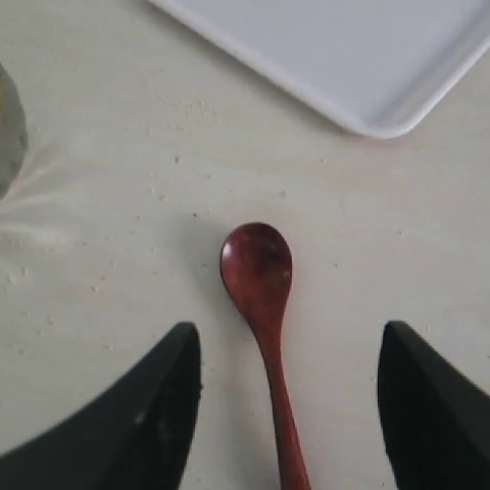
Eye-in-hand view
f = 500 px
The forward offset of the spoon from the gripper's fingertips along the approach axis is 15 centimetres.
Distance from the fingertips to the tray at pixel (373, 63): 29 centimetres.
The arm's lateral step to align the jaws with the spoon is 2 centimetres to the left.
